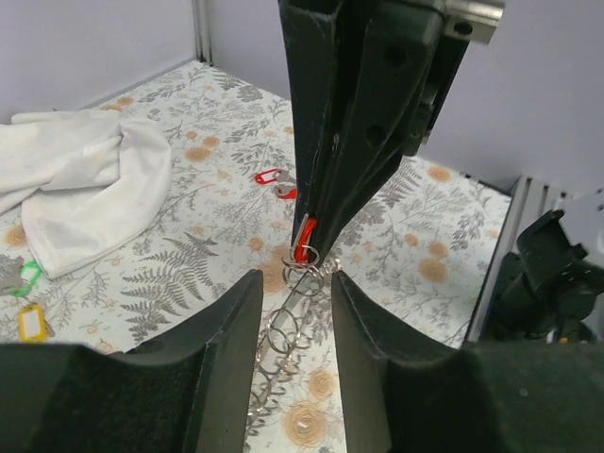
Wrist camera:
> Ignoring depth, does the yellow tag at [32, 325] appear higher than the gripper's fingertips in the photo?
no
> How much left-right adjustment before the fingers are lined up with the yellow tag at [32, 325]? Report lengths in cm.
left: 28.1
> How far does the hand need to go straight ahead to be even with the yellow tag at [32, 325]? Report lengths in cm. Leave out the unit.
8.7
